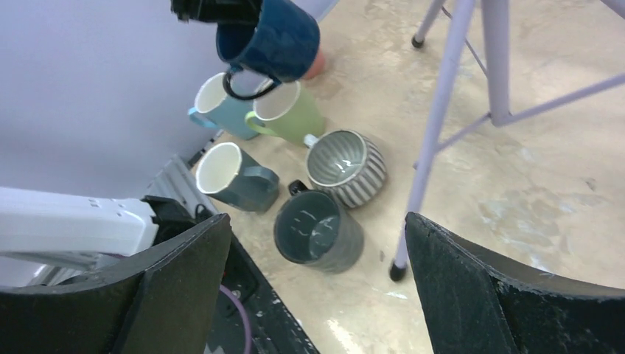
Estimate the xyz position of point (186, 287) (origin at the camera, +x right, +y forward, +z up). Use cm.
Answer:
(-4.1, 10.0, -3.3)

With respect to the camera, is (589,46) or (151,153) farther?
(151,153)

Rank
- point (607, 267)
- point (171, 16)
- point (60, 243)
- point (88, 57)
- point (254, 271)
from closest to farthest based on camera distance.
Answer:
1. point (607, 267)
2. point (60, 243)
3. point (254, 271)
4. point (88, 57)
5. point (171, 16)

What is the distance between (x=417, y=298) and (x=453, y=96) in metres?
0.279

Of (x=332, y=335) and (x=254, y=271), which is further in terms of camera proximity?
(x=254, y=271)

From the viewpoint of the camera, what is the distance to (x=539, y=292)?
2.46 inches

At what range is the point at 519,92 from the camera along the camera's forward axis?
409mm

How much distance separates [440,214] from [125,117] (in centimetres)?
58.1

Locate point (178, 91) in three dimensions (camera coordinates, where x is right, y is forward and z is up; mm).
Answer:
(-280, 637, 179)

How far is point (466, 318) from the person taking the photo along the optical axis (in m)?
0.092

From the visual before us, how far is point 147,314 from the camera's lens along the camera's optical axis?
79 millimetres

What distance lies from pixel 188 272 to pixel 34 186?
0.666 m

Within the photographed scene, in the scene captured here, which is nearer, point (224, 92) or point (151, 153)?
point (224, 92)

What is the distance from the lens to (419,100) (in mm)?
476

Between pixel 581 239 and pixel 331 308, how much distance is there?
0.283 metres

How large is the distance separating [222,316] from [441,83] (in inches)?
16.79

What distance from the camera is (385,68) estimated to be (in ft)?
1.748

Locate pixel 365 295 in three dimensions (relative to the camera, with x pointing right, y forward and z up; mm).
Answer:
(58, 395, -141)

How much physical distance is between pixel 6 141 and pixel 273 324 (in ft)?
1.710

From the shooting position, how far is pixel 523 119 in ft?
1.279

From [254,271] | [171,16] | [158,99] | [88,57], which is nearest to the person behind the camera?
[254,271]

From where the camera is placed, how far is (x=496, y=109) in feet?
1.116

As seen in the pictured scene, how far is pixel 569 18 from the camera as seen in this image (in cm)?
41.8
